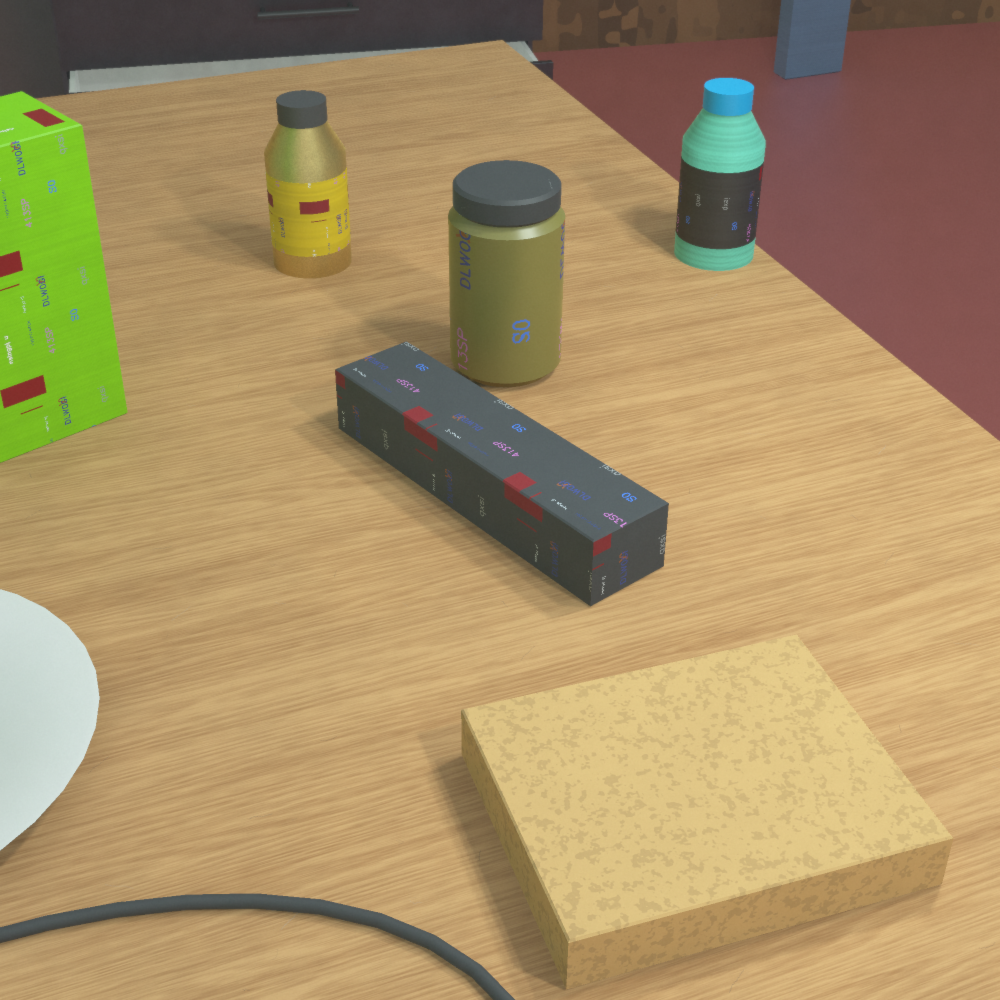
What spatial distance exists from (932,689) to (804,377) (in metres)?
0.261

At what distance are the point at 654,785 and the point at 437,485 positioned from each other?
238mm

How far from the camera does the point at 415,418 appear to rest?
75.1cm

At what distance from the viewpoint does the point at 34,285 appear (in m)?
0.752

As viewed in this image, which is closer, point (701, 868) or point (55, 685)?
point (701, 868)

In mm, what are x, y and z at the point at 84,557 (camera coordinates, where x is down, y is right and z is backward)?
(27, -196, -719)

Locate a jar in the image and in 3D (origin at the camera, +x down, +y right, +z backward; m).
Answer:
(506, 272), at (-0.120, 0.003, -0.803)

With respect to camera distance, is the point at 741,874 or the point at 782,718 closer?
the point at 741,874

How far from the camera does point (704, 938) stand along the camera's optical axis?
52.8cm

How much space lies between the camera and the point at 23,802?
1.874 feet

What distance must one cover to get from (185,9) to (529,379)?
1756 millimetres

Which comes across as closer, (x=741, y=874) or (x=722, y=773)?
(x=741, y=874)

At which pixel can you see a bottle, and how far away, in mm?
(720,180), 935 mm

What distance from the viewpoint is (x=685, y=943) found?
526mm

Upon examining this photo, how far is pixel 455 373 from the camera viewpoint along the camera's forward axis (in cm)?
78.7

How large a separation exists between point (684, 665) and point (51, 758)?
9.92 inches

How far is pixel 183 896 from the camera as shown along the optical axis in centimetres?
54.6

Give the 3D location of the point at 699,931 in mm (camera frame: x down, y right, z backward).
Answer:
(148, 69, -525)

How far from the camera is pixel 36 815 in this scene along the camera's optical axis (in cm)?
56.3
